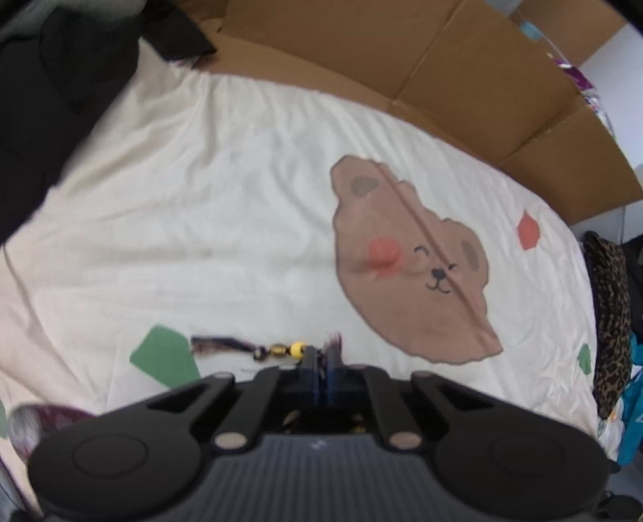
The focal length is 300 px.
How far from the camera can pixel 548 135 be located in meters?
0.32

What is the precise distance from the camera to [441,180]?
0.31 meters

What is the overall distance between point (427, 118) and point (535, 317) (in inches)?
12.66

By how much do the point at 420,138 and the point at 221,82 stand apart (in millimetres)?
243

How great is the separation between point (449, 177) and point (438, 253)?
0.12 metres

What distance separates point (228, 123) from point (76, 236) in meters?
0.16

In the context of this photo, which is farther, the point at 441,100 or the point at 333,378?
the point at 441,100

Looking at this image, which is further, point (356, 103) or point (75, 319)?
point (356, 103)

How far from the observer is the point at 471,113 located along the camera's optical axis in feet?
1.18

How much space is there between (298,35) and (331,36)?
0.05 metres

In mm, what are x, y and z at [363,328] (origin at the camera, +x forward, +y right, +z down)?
(221, 32, 35)

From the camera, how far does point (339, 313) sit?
0.717 ft

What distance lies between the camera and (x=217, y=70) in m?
0.28

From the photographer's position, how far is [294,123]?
26.1cm

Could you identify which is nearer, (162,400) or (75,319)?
(162,400)

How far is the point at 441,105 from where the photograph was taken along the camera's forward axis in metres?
0.37

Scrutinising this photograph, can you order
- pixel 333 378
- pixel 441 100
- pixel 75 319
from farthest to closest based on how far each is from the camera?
pixel 441 100 > pixel 75 319 > pixel 333 378

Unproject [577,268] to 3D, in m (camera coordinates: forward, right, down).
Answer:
(0.383, 0.456, -0.023)

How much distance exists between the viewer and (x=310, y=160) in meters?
0.25

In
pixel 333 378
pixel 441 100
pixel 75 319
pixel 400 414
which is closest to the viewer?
pixel 400 414

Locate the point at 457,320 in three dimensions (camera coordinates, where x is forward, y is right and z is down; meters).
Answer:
(0.254, 0.127, 0.036)

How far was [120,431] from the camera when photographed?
0.05 metres

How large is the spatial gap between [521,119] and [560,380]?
38.7 cm
